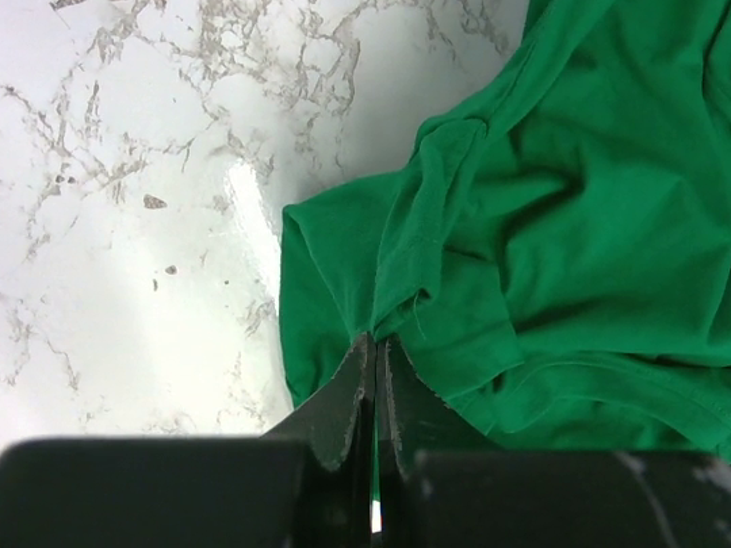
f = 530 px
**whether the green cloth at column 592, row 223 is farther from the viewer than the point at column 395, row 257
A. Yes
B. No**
A. Yes

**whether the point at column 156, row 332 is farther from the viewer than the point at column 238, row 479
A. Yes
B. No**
A. Yes

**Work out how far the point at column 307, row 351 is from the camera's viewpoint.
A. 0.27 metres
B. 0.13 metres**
A. 0.27 metres

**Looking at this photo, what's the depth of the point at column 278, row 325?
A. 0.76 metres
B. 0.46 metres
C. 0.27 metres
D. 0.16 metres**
C. 0.27 metres

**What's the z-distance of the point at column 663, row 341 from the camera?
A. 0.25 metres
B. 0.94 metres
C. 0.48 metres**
A. 0.25 metres

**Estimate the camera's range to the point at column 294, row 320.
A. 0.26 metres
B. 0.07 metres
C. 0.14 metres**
A. 0.26 metres

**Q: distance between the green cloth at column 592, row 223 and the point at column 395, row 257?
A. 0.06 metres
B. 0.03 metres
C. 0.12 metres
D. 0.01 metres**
C. 0.12 metres

